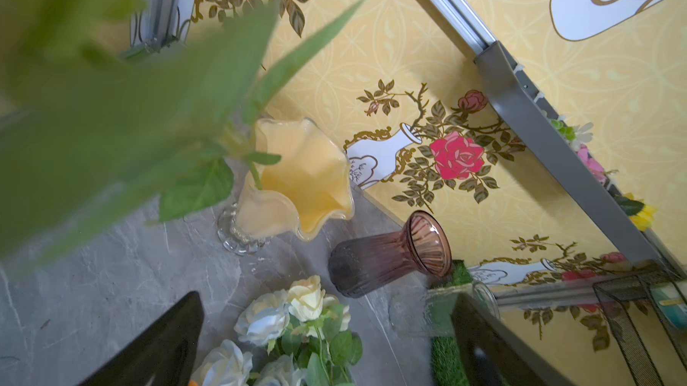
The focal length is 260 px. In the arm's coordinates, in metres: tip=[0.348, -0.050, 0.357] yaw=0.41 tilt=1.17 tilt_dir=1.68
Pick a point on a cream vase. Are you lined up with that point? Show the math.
Cream vase: at (304, 178)
Going straight down, the gripper lands at: (169, 339)
Error right in the image ≈ 0.096 m
Error up in the image ≈ 0.181 m
Image right, in the arm's axes = (cos(yaw), sin(yaw)) = (cos(0.41), sin(0.41)) = (0.917, 0.399)
Image up, in the arm's axes = (-sin(yaw), cos(yaw)) = (-0.399, 0.917)
Move = error right × image right + error up × image up = 0.096 × (0.917, 0.399) + 0.181 × (-0.399, 0.917) = (0.016, 0.204) m
Target = tip + move = (0.348, -0.050) + (0.016, 0.204) = (0.364, 0.154) m
Length of the move = √(0.016² + 0.204²) = 0.205 m
Lined up (within 0.02 m)? 0.205 ≥ 0.02, so no
